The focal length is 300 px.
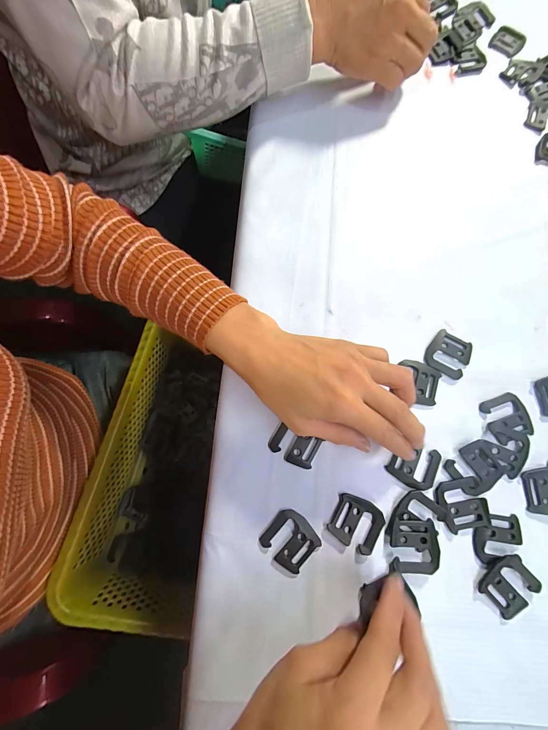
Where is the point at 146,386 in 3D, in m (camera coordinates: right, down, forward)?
(-0.171, 0.029, 0.402)

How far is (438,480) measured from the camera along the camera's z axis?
9.71 inches

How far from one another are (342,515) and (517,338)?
0.229 meters

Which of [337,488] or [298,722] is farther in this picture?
[337,488]

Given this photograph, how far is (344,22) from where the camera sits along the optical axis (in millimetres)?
276

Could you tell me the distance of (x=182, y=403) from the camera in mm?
428

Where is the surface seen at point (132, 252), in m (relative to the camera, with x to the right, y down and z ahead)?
(-0.111, -0.088, 0.234)

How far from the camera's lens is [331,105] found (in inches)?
13.32

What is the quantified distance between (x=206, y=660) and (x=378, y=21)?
0.554m

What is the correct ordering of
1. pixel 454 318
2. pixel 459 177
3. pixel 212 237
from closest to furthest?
pixel 454 318 < pixel 459 177 < pixel 212 237

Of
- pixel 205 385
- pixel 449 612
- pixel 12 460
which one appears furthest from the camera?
pixel 205 385

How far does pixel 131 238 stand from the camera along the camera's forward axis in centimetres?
23.8

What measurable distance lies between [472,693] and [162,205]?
2.192 feet

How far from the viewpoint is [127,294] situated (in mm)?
243

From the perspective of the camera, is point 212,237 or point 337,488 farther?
point 212,237

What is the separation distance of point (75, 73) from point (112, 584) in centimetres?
52.4

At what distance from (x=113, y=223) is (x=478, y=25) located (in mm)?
505

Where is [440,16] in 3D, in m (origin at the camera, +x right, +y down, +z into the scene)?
(0.209, -0.437, 0.375)

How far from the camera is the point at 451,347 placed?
27.1 centimetres

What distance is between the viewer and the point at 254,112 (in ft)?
1.099

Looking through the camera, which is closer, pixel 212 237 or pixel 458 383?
pixel 458 383

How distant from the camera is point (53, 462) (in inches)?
11.85

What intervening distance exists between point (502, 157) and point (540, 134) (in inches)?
2.05
